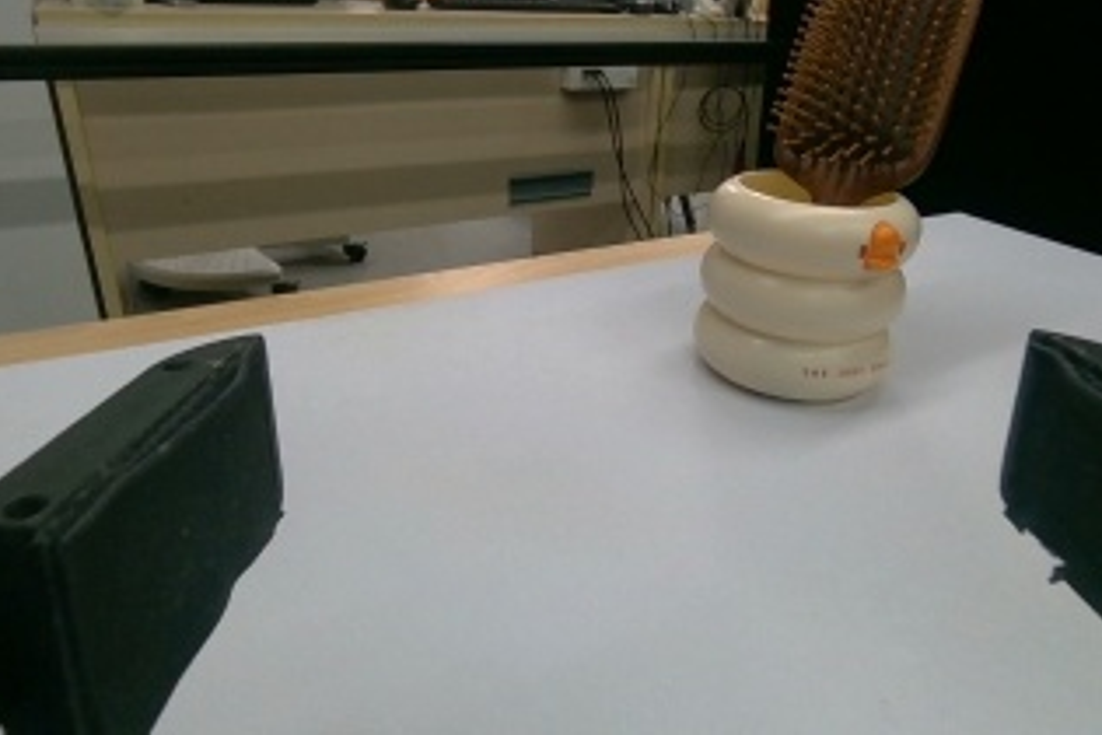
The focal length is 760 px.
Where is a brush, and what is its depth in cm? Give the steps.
Pixel: (883, 40)
Edge pixels: (795, 51), (949, 99)
Size in the image = √((949 − 795)² + (99 − 51)²) = 161 px
True size ≈ 8.0 cm
Distance = focal length × true size / size in the image = 760 × 8.0 / 161 = 37.8 cm
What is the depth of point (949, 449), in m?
0.346
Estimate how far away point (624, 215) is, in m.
1.801
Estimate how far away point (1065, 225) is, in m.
1.028
